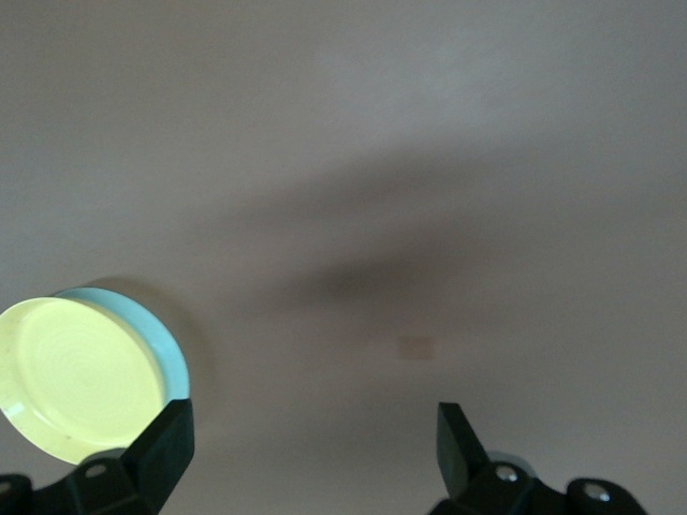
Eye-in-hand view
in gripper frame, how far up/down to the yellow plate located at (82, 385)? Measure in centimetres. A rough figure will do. 10 cm down
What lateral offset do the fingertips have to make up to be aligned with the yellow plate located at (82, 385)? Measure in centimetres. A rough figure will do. 25 cm to the left
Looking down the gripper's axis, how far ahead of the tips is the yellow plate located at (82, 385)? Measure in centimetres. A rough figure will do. 24 cm
